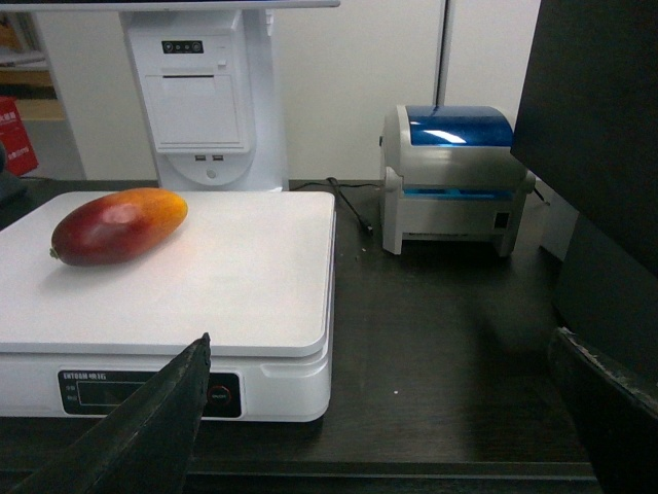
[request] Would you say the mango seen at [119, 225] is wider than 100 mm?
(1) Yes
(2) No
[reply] 2
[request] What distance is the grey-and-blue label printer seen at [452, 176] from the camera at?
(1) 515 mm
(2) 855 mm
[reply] 1
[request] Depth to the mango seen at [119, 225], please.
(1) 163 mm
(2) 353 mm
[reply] 2
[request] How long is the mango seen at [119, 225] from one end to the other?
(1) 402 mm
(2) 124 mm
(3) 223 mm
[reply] 2
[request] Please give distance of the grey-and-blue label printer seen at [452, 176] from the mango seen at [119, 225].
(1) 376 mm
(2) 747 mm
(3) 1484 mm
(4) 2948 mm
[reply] 1
